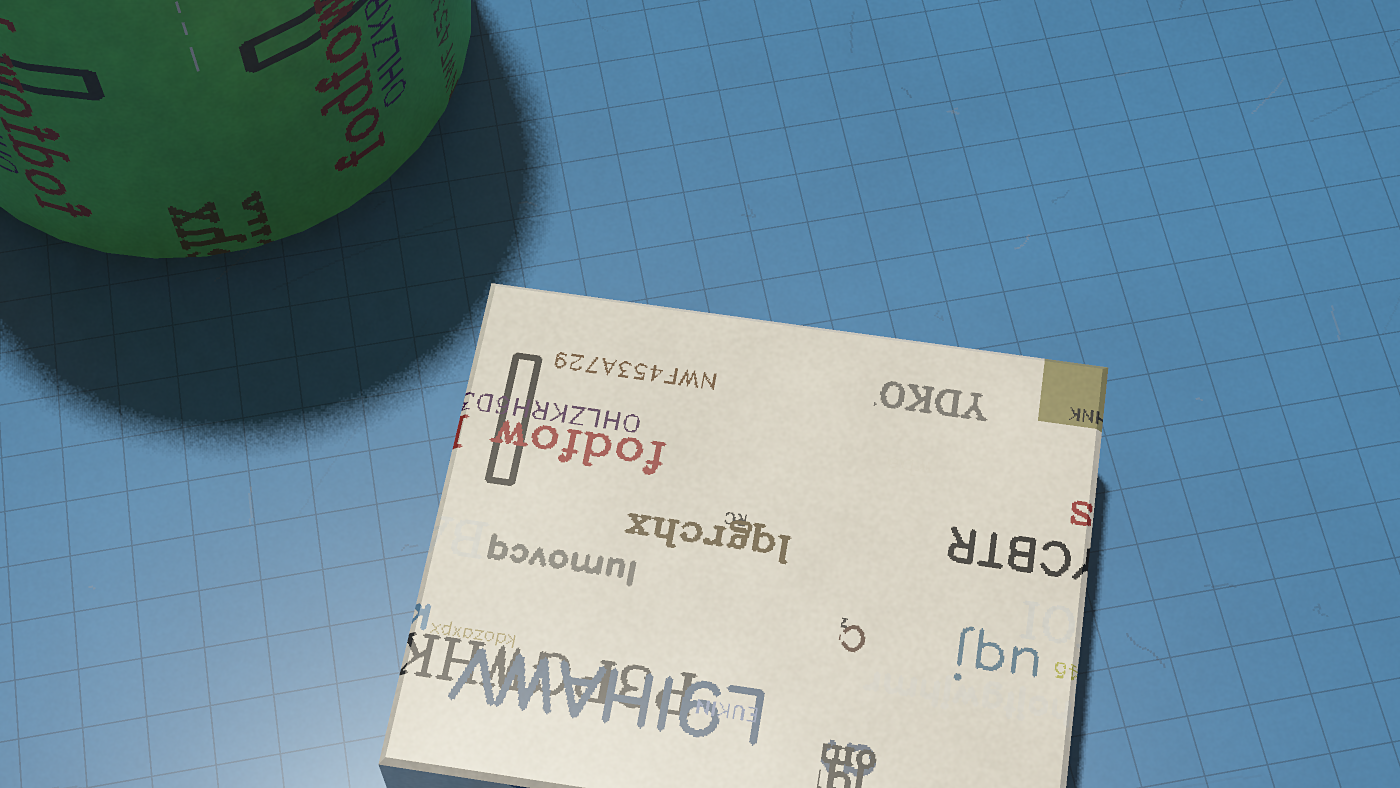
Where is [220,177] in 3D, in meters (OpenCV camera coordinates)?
(-0.066, -0.030, 0.352)

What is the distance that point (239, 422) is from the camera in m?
0.362

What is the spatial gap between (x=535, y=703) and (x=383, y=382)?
0.070 metres

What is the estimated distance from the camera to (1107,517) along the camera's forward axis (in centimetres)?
35.4

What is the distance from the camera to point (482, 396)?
0.334 m

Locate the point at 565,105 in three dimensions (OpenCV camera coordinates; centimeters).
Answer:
(-2.0, -4.4, 38.7)

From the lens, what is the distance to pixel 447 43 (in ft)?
1.220

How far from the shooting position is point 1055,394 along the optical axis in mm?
333

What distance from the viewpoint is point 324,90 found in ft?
1.137

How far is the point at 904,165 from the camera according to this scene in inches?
15.02

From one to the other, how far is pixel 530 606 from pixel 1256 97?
145mm

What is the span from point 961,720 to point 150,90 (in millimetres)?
132

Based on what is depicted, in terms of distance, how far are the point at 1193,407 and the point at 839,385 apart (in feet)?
0.193

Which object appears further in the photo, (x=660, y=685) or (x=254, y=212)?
(x=254, y=212)

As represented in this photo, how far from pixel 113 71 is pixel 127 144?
17 mm

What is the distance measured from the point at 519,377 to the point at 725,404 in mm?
27

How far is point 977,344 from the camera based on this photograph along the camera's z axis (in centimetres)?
36.7

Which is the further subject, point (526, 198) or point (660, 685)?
point (526, 198)

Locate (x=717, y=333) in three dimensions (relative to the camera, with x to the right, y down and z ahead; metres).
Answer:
(0.002, -0.008, 0.338)

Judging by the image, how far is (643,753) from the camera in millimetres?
310

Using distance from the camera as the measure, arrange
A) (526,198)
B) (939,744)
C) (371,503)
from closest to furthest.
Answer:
(939,744), (371,503), (526,198)

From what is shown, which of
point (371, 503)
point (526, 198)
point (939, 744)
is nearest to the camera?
point (939, 744)
